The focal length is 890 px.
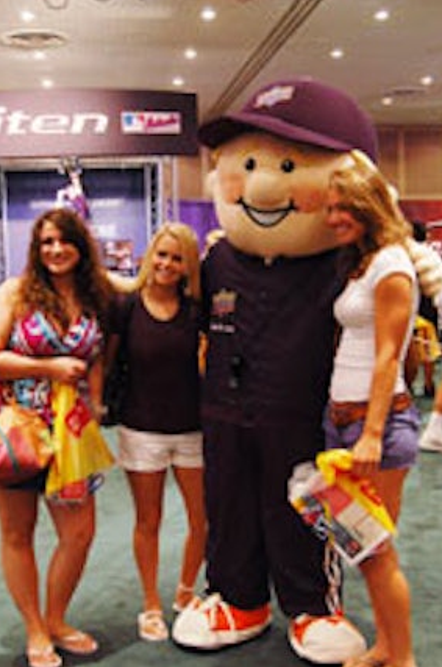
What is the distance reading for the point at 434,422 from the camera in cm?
497

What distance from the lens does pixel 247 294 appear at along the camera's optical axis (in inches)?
99.9

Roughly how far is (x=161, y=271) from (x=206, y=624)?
104cm

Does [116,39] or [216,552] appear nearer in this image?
[216,552]

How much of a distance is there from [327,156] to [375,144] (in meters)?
0.22

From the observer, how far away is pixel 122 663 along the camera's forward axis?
2505mm

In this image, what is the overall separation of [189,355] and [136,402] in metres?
0.21

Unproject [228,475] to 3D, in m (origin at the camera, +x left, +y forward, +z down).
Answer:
(-0.02, 2.57, 0.41)

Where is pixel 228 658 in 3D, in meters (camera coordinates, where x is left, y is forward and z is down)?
(-0.02, 2.54, 0.93)

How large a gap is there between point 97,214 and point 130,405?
8.96m

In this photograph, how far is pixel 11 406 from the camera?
2.38 meters

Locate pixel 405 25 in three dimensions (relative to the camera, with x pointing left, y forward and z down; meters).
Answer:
(-1.88, 9.14, -3.14)

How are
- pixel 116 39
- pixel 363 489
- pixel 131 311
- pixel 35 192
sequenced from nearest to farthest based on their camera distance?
pixel 363 489 < pixel 131 311 < pixel 116 39 < pixel 35 192

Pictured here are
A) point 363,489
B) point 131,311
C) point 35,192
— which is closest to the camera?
point 363,489

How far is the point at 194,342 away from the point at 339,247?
503 millimetres

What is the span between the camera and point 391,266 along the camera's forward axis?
218cm

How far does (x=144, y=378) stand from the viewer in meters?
2.58

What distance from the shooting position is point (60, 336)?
94.3 inches

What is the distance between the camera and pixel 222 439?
8.38 feet

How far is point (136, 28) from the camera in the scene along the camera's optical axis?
892 cm

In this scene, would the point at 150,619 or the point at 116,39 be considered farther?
the point at 116,39

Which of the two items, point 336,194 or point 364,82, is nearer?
point 336,194

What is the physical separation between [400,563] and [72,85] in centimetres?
984
